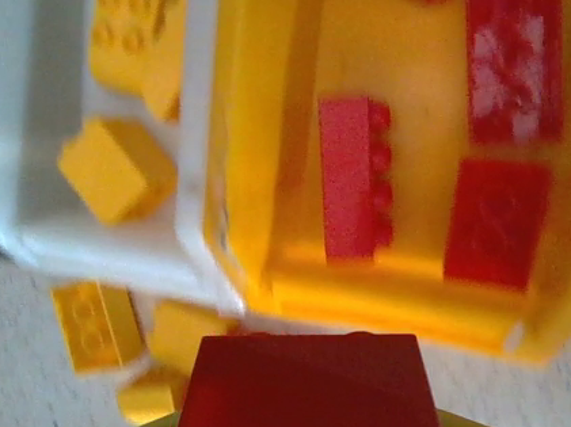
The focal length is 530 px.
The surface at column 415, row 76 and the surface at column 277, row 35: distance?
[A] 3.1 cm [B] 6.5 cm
B
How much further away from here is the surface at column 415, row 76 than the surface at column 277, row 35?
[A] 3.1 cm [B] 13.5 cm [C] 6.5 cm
A
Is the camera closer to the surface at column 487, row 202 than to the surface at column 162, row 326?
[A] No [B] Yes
B
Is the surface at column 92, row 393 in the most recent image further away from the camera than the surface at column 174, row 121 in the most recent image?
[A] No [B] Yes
B
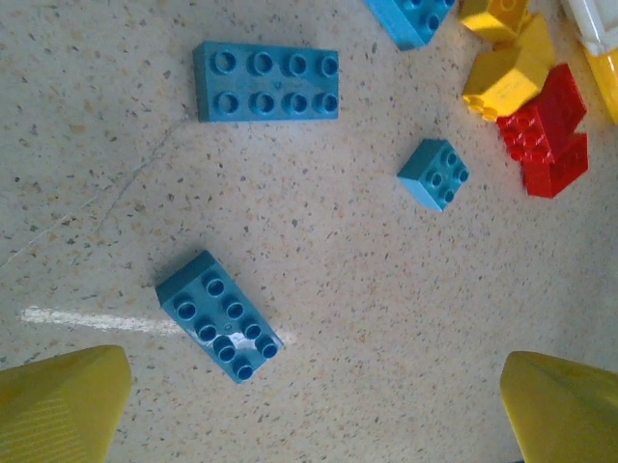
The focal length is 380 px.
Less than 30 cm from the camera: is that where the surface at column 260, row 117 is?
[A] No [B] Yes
B
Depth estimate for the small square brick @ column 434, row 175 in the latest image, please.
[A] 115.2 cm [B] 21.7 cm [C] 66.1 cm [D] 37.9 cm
B
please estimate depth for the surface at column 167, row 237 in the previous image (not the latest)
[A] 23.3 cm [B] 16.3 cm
A
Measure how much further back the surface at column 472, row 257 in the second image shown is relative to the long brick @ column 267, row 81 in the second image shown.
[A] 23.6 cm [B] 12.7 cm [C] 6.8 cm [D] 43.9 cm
B
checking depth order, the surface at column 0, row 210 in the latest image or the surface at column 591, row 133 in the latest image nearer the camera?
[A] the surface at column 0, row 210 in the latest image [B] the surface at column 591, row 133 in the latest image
A
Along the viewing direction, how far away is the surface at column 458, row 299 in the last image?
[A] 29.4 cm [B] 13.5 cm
A
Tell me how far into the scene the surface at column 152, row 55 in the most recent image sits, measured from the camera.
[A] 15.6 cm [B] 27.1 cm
A
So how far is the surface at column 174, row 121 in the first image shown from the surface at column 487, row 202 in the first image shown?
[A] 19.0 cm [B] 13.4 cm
B
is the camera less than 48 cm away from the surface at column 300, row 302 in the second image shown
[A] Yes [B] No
A
